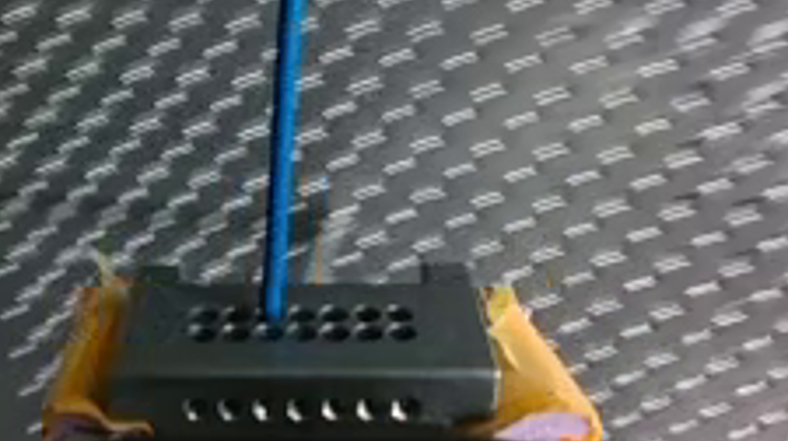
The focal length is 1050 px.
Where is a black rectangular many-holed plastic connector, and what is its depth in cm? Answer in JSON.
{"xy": [369, 365], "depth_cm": 11.1}
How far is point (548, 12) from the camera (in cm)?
32.4
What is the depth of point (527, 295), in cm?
37.3
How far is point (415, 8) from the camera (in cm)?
33.2
